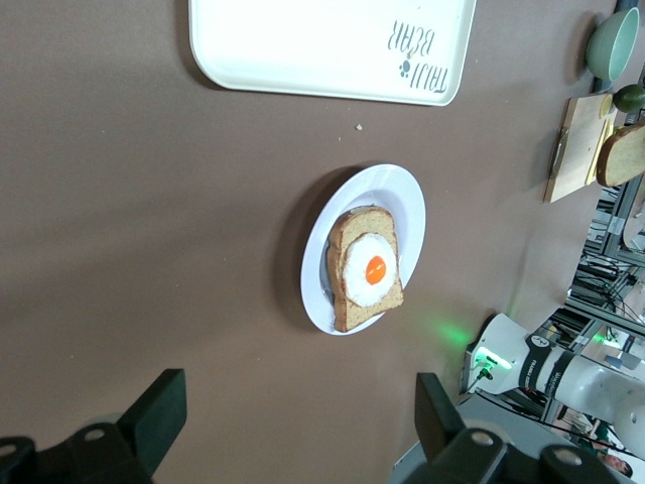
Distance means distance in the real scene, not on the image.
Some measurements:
The distance from pixel 87,415 to pixel 158,337 is 3 inches.
distance from the plate located at 408,207 to pixel 97,437 is roughly 18 inches
Looking through the camera, pixel 87,415 is about 13 inches away.
The plate located at 408,207 has a depth from the camera of 20 inches.
From the lens, pixel 86,461 is about 4 inches away.
The range from the camera to pixel 97,437 is 4 inches.
Between pixel 574,236 and pixel 179,325, the one more in the foreground is pixel 179,325.
